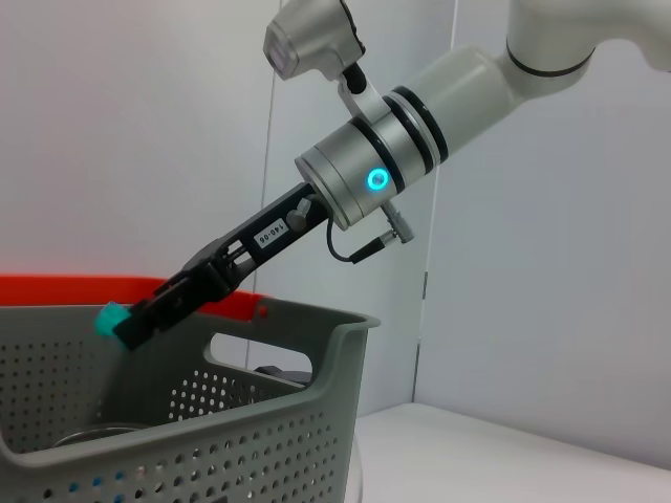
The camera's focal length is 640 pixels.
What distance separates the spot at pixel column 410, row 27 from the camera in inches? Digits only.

35.1

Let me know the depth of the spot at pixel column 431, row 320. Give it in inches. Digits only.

39.2

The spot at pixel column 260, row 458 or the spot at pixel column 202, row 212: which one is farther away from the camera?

spot at pixel column 202, row 212

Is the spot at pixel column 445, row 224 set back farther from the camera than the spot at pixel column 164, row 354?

yes

